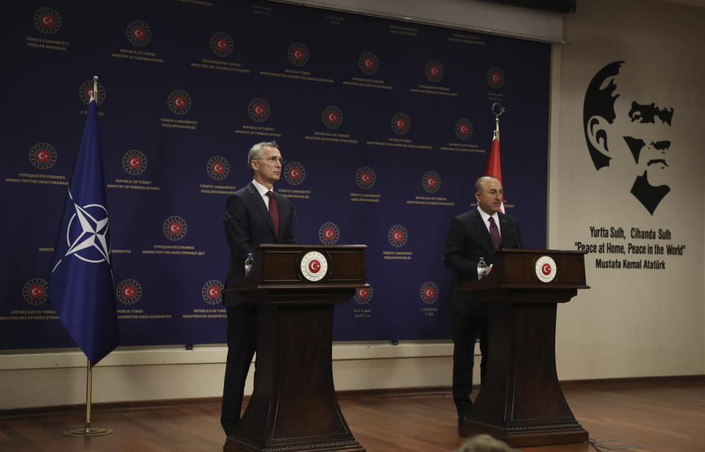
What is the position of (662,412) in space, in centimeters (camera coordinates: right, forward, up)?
(243, 589, -146)

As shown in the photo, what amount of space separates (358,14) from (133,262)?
2919mm

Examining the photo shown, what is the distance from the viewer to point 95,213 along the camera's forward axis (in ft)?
16.5

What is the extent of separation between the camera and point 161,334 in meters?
5.81

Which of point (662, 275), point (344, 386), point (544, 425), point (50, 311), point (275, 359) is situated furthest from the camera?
point (662, 275)

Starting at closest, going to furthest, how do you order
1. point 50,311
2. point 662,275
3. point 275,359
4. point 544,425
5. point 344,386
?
point 275,359
point 544,425
point 50,311
point 344,386
point 662,275

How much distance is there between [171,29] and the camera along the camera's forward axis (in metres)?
5.95

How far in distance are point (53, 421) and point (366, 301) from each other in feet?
8.83

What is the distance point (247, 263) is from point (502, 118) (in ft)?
13.1

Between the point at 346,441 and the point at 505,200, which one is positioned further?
the point at 505,200

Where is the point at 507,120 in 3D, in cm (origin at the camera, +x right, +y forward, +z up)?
(151, 731, 102)

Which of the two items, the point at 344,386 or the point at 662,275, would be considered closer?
the point at 344,386

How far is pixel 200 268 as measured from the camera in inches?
236

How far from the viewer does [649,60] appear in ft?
26.4

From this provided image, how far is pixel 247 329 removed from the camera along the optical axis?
4301 mm

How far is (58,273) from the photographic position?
16.0 ft

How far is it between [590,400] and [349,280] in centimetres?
360

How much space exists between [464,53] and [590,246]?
7.70 ft

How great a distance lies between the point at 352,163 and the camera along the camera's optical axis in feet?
21.7

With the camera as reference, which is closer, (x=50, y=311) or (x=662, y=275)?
(x=50, y=311)

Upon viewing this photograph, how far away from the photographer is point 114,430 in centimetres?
489

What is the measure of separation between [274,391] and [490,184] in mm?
2355

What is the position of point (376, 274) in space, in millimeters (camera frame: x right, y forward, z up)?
(211, 6641, -424)
